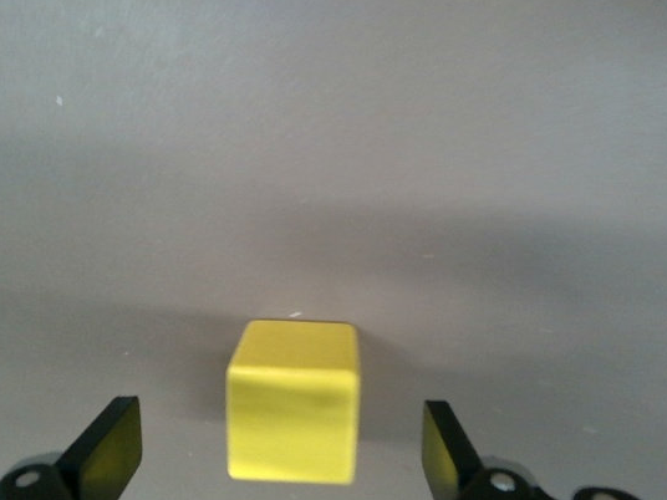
What depth does the camera see the block at? Tell me briefly.
=> Somewhere near 0.181 metres.
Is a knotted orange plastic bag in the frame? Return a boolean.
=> False
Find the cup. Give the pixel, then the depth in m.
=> No cup in view, so I can't say.
